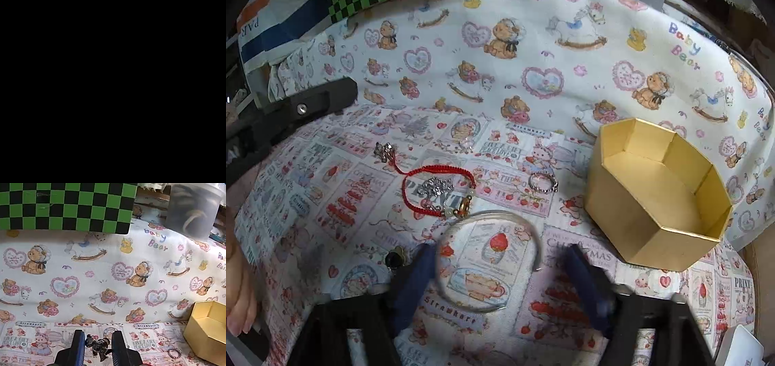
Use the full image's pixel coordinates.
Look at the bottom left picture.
distance from camera to the spot at x=179, y=230 in cm? Digits only.
24.6
Estimate the distance between the camera and the dark charm at x=98, y=347. Measure in cm. Digits only.
12.7
How much distance lies between the spot at x=82, y=305 and the dark charm at x=98, y=347, point to point in cm? Digits only.
11.2
